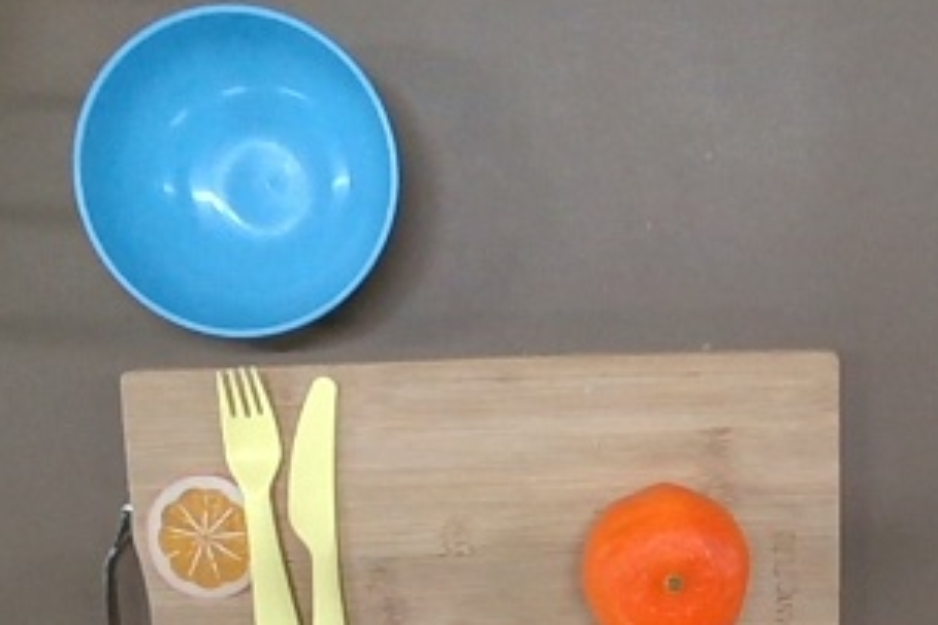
What is the depth value of the orange @ 664,570?
approx. 19.7 in
Is the blue bowl's width bigger than 3 in? Write 1 for yes and 0 for no.
1
How far from the orange @ 664,570 is the blue bowl @ 236,156?
approx. 10.3 in
